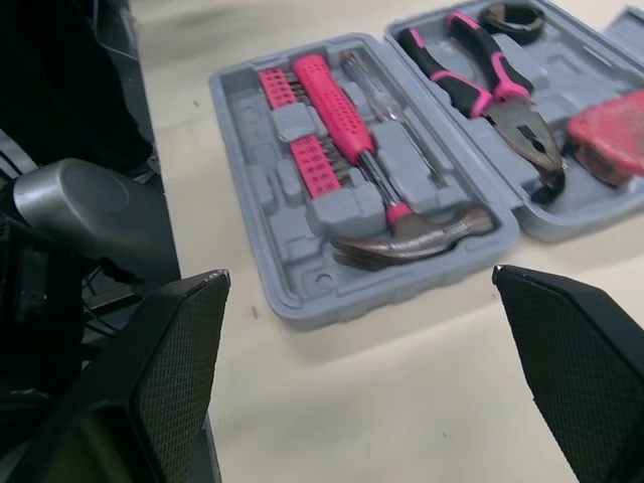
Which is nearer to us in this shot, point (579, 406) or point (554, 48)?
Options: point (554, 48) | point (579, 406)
point (579, 406)
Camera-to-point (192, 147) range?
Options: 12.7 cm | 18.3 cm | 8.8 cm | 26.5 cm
26.5 cm
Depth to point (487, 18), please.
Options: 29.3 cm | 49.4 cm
29.3 cm
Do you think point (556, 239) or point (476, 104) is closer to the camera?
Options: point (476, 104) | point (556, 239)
point (556, 239)
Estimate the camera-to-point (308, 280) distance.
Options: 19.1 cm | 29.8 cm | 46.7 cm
19.1 cm
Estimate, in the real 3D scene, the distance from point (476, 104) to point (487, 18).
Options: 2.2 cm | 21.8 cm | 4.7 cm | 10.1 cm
10.1 cm
